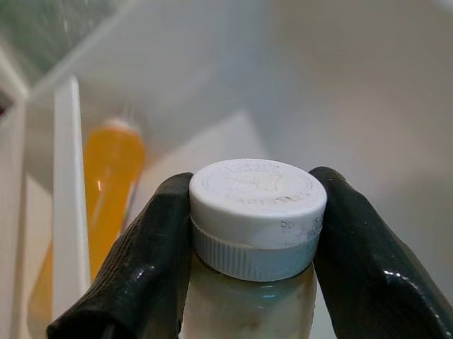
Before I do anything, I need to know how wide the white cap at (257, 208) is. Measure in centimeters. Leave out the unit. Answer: 3.2
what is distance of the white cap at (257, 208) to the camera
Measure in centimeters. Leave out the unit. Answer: 6.6
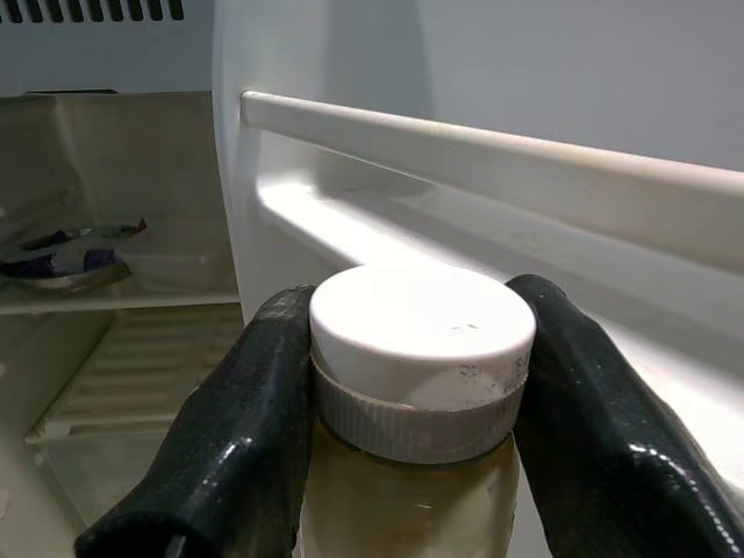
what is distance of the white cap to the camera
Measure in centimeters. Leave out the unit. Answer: 6.5
